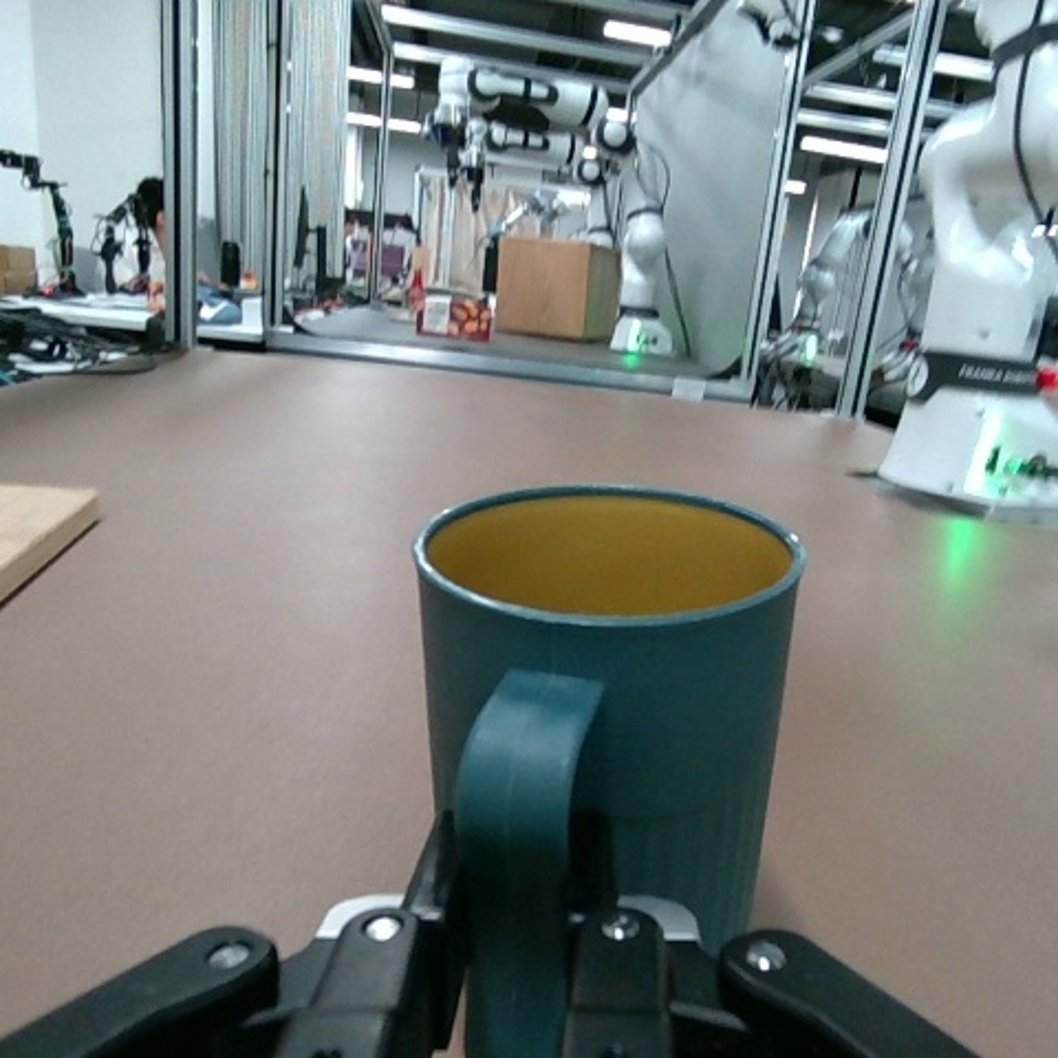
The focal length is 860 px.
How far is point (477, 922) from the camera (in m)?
0.129
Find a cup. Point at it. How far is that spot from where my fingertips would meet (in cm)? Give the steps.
Where the fingertips would meet: at (519, 861), depth ~ 16.4 cm
Cup: at (607, 622), depth ~ 13.2 cm
Forward = object depth - fingertip depth = 13.2 - 16.4 = -3.2 cm
Right of the fingertips ~ 1.6 cm
Down from the fingertips ~ -4.9 cm
Distance = sqrt(forward**2 + right**2 + down**2) = sqrt((-3.2)**2 + 1.6**2 + (-4.9)**2) = 6.1 cm
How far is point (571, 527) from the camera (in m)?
0.193
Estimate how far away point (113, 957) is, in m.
0.196
